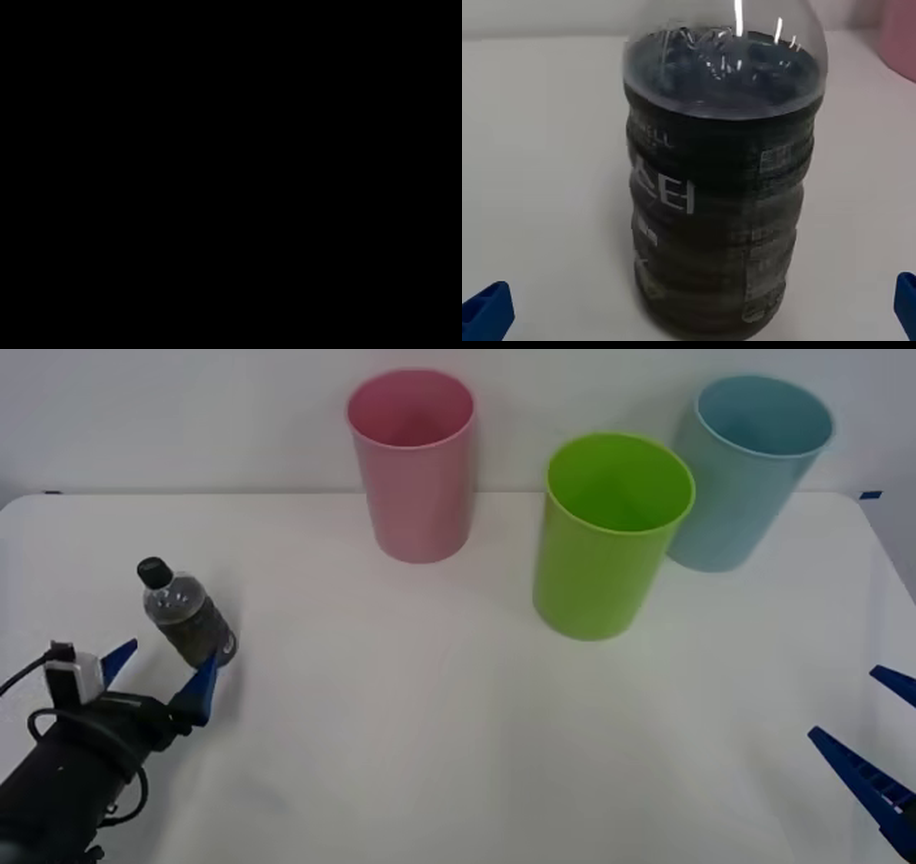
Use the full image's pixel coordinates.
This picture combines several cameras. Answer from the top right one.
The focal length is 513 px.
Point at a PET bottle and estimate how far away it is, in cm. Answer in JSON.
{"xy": [725, 106], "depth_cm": 14.8}
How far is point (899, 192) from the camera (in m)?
0.310
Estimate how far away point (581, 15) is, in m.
0.477
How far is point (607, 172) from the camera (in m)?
0.316
